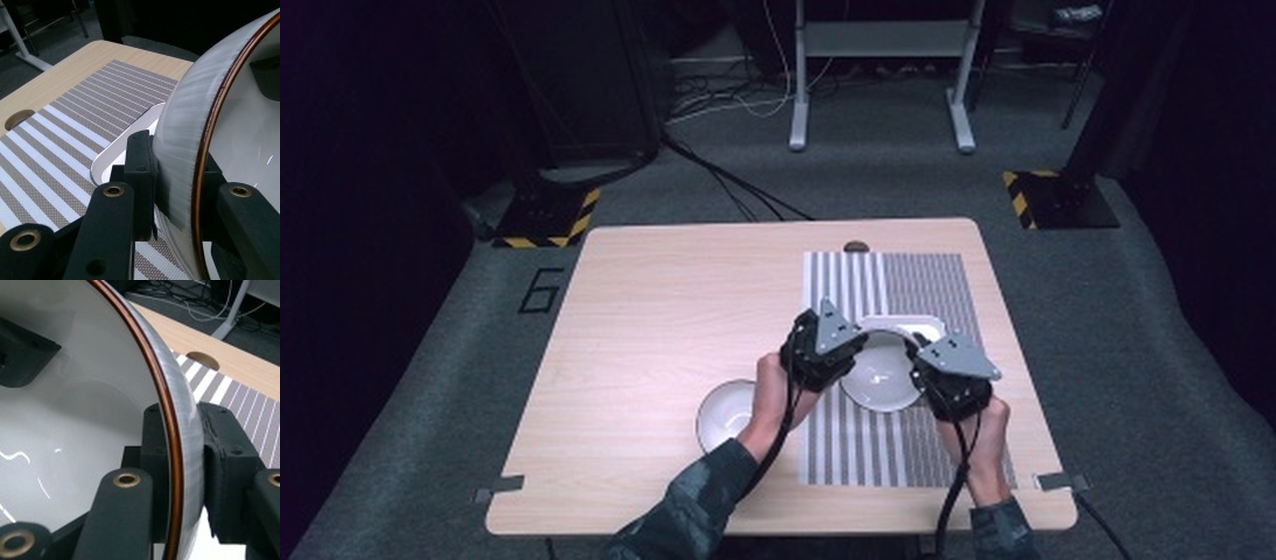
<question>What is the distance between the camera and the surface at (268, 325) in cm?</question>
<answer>Roughly 219.6 cm.</answer>
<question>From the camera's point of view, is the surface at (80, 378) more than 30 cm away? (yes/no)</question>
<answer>No.</answer>
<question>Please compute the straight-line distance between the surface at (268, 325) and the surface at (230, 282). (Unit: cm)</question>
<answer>Roughly 45.1 cm.</answer>
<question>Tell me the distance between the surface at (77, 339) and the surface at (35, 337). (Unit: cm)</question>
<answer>Roughly 1.5 cm.</answer>
